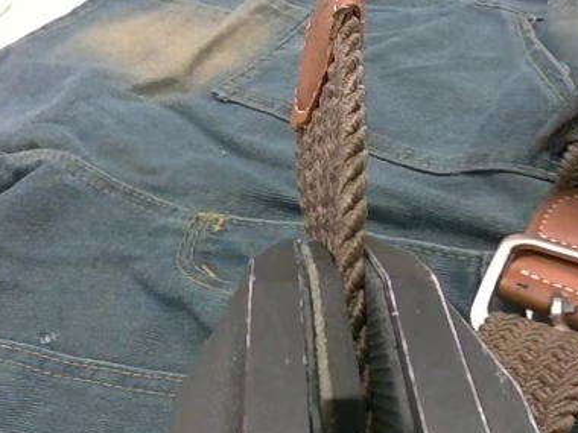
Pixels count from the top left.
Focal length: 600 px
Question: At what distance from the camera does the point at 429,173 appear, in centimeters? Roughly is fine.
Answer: Maybe 27 centimetres.

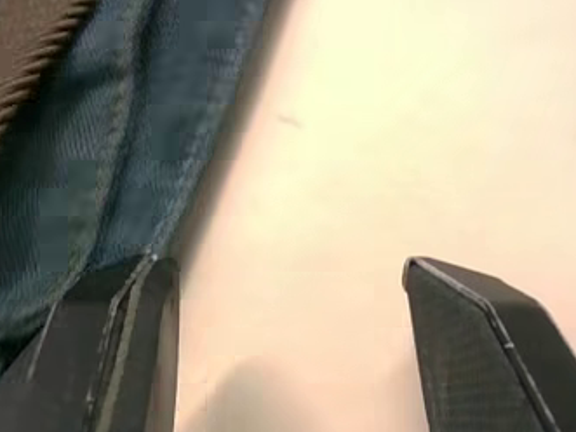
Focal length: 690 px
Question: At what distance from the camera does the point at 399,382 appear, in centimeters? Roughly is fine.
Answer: Maybe 11 centimetres.

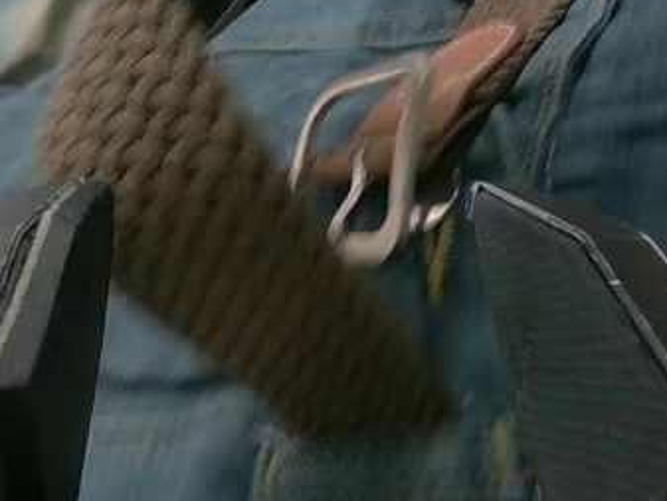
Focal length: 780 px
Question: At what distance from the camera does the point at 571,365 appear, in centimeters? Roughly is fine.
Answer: Maybe 8 centimetres.

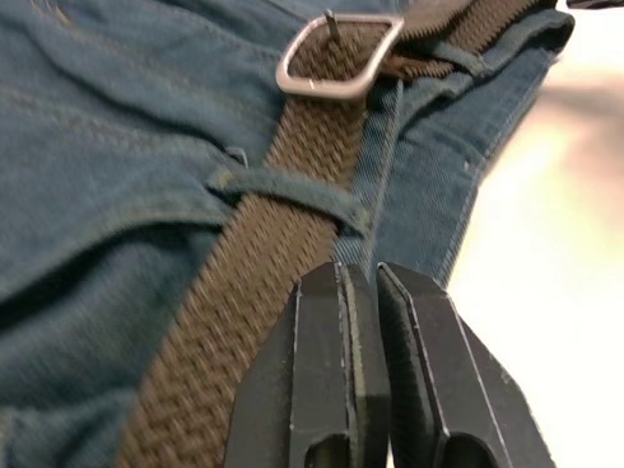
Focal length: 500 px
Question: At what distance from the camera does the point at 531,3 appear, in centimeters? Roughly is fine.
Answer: Maybe 28 centimetres.

